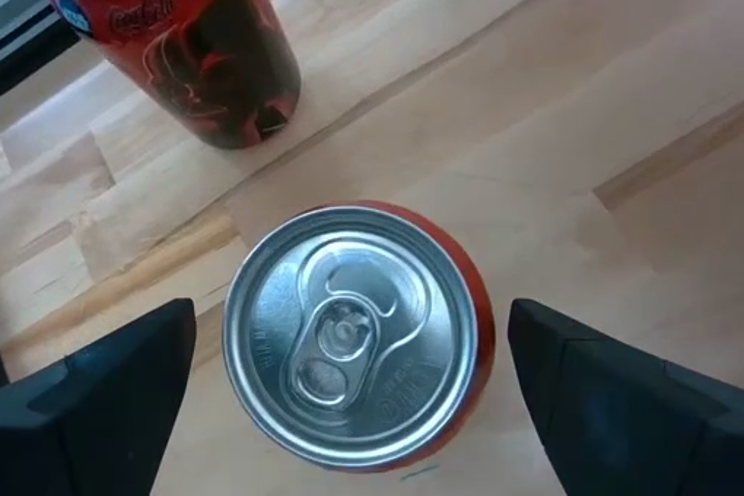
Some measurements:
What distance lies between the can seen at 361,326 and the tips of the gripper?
0.4 inches.
